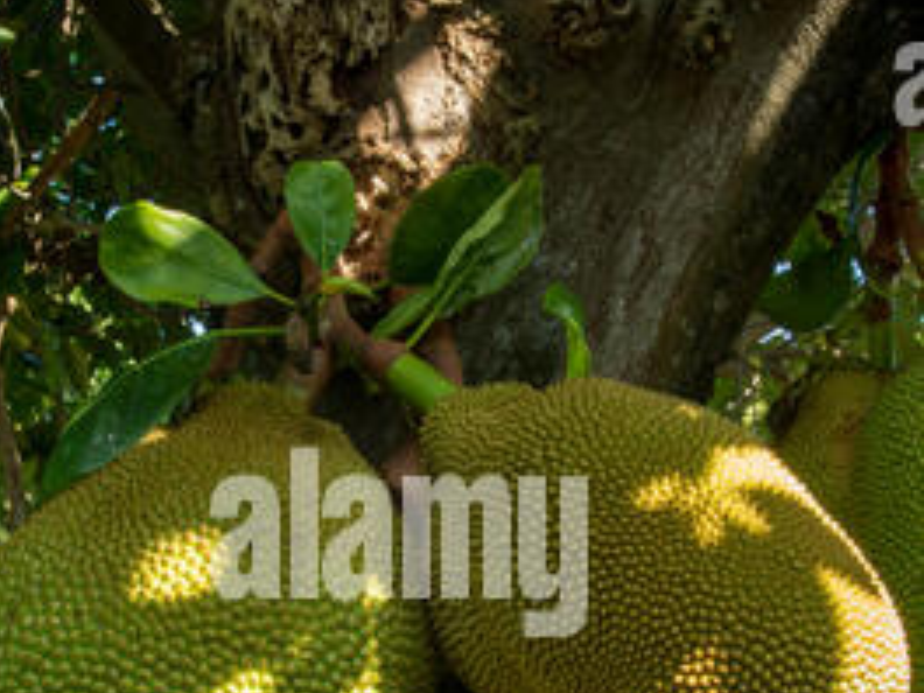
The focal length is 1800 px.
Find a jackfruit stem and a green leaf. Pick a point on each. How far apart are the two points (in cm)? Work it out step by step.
Jackfruit stem: pixel (390, 362), depth ~ 113.4 cm
Green leaf: pixel (127, 411), depth ~ 107.0 cm
Offset across the image ~ 16.0 cm
Depth offset = 113.4 - 107.0 = 6.4 cm
Distance = sqrt(offset across the image**2 + depth offset**2) = sqrt(16.0**2 + 6.4**2) = 17.2 cm
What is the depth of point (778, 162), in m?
1.29
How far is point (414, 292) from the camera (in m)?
1.19
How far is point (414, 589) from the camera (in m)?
1.07
